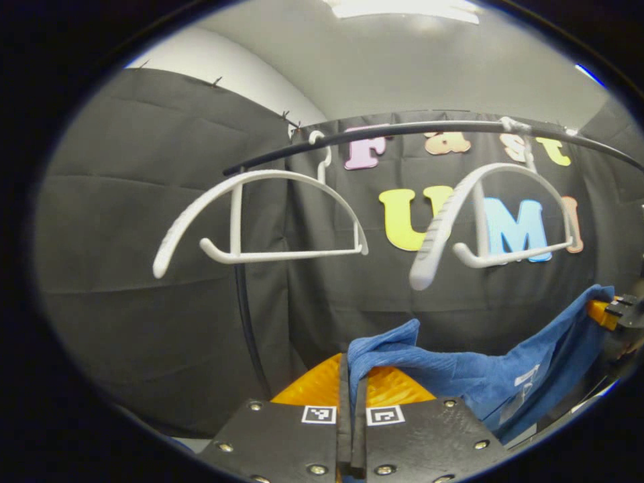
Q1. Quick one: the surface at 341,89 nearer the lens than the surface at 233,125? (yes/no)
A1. No

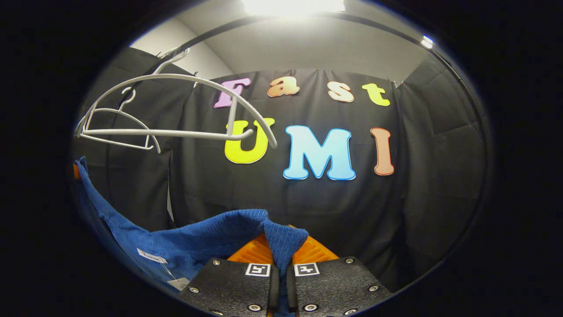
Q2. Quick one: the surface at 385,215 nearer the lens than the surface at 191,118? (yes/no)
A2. Yes

